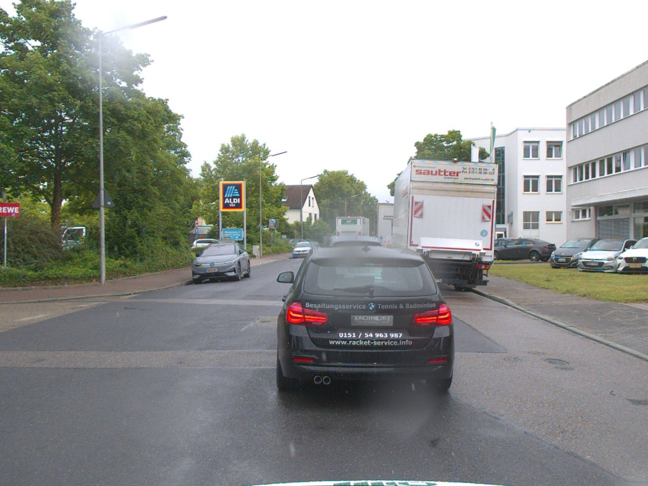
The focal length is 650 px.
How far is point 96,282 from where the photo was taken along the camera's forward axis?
911 inches

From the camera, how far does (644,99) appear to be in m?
44.7

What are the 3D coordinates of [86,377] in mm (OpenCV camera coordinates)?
(-2669, 1447, 7487)

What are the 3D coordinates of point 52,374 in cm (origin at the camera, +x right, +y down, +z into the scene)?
(-315, 146, 775)

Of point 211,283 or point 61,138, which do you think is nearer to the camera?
point 61,138

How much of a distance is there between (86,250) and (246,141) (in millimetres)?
41773

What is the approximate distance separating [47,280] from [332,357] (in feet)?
58.6

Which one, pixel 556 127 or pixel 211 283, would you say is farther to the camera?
pixel 556 127

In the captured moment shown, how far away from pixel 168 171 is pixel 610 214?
33.0m

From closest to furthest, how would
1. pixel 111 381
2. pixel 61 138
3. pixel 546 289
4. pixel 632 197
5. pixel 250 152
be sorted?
1. pixel 111 381
2. pixel 546 289
3. pixel 61 138
4. pixel 632 197
5. pixel 250 152

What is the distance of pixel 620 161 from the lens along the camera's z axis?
153 feet

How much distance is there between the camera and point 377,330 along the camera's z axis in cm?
588

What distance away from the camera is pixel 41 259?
73.0 ft

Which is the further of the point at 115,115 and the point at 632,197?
the point at 632,197

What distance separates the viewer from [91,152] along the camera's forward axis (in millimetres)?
23811

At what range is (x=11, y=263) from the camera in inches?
847

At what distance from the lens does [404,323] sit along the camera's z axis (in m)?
5.84

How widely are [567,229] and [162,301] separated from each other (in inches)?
1867

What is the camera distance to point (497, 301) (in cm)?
1729

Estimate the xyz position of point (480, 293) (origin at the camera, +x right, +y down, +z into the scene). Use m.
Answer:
(4.90, 1.52, 20.35)

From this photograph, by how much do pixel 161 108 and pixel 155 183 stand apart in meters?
8.31

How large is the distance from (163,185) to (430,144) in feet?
159

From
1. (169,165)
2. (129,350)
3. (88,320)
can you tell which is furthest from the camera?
(169,165)
